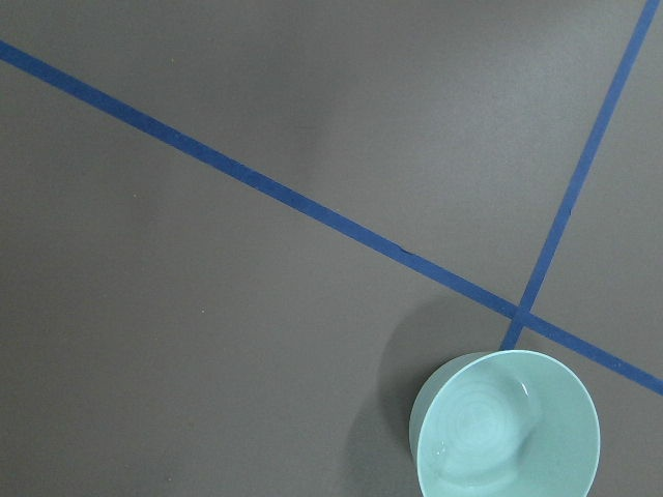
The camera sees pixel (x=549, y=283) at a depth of 334mm.
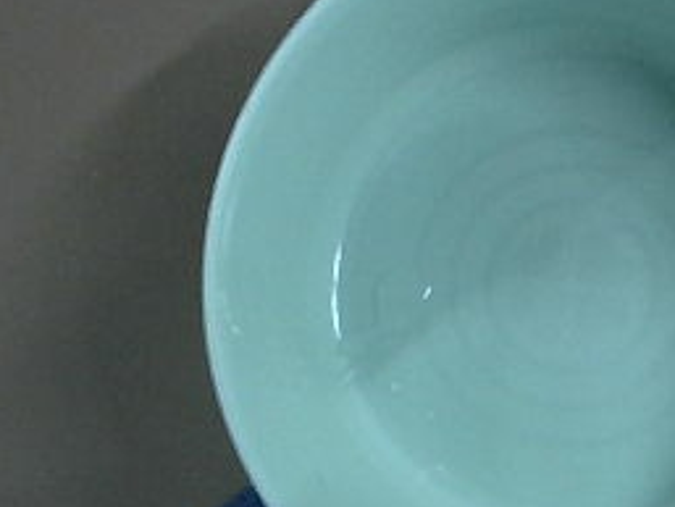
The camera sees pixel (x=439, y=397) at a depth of 211mm.
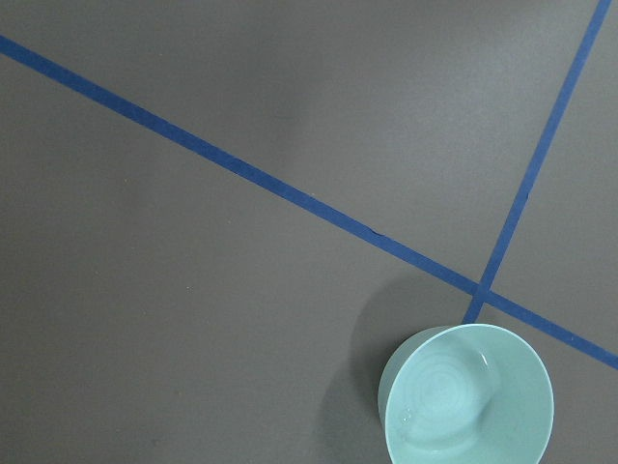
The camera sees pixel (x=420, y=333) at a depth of 313mm.
